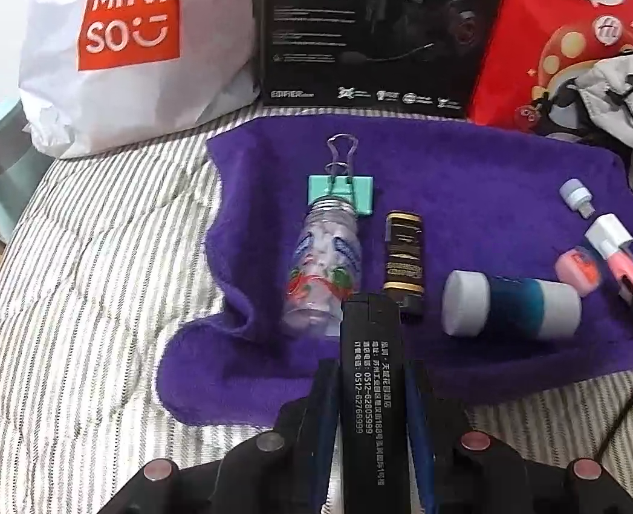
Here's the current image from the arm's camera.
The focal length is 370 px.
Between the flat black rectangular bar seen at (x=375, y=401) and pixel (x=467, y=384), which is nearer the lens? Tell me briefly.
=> The flat black rectangular bar seen at (x=375, y=401), I think.
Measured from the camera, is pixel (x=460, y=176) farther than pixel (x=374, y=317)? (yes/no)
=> Yes.
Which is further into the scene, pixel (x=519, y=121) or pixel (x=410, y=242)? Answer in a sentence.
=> It's pixel (x=519, y=121).
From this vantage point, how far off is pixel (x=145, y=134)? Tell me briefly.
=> Maybe 297 millimeters.
